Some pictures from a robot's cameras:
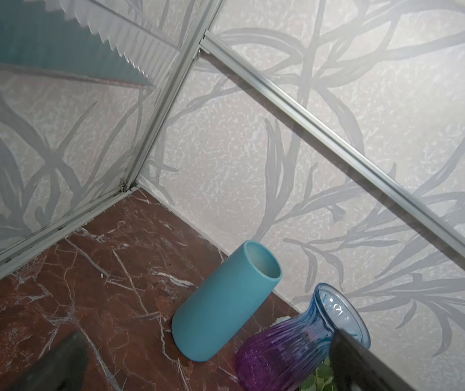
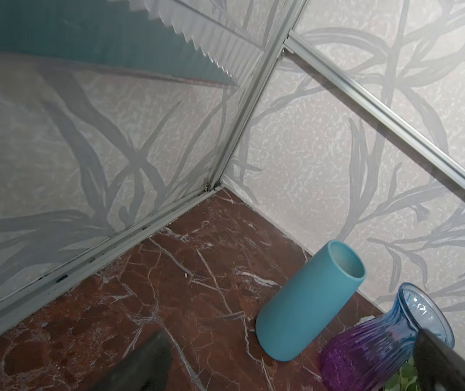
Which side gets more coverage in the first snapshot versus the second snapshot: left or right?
Right.
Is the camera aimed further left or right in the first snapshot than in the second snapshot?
Right.
